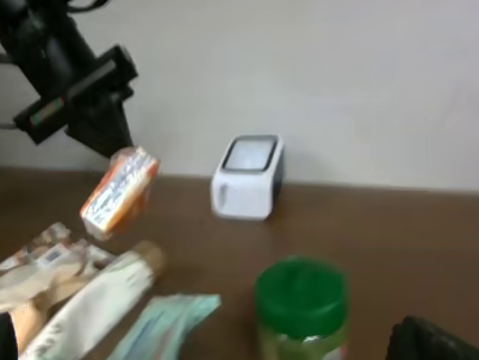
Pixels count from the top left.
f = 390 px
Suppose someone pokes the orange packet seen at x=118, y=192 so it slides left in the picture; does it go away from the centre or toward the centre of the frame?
away from the centre
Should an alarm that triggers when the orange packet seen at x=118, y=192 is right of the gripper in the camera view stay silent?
yes
